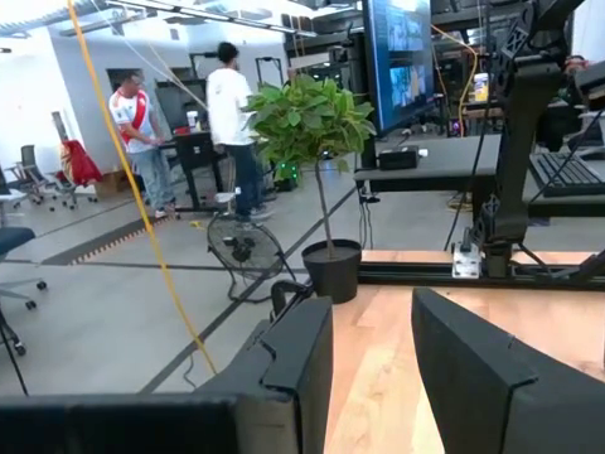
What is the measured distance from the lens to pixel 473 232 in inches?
31.62

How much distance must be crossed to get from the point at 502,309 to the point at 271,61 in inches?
211.49

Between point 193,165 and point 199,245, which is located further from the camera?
point 193,165

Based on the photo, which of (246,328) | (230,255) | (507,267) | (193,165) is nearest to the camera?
(507,267)

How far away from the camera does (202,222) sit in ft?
15.152

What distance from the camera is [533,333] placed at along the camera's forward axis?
24.02 inches

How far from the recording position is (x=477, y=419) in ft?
0.219

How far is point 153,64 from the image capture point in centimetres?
538.4

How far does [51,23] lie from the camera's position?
17.238 feet

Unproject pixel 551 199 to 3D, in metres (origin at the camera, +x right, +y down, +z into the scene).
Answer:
(0.636, -0.070, 0.998)

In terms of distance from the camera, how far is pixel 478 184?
991 millimetres

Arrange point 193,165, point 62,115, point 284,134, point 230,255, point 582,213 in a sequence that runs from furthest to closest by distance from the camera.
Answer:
point 62,115
point 193,165
point 230,255
point 582,213
point 284,134

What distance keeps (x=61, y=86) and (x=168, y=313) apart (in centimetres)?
431.8

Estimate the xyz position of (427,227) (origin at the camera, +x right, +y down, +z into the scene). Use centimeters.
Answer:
(99.1, 0.5, 316.6)

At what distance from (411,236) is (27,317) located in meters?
2.778

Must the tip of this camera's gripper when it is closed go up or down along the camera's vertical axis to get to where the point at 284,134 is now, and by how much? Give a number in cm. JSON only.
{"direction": "up", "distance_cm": 17.3}

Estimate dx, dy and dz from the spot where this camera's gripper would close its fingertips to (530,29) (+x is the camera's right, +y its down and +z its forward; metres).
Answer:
(0.283, -0.281, 0.410)

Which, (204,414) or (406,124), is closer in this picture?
(204,414)

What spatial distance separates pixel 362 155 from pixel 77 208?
532.8 centimetres

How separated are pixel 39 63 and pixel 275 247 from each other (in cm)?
471.5

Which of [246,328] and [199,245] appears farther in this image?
[199,245]

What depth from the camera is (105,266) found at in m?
3.666

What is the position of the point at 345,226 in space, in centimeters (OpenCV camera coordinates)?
(37.0, -0.5, 344.2)

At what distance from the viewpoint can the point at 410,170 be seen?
118.7cm

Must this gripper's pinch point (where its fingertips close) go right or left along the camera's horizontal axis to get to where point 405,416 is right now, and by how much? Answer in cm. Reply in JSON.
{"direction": "right", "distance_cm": 11.1}

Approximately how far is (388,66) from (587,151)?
75.3cm

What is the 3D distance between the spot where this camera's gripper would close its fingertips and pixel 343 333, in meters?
0.615
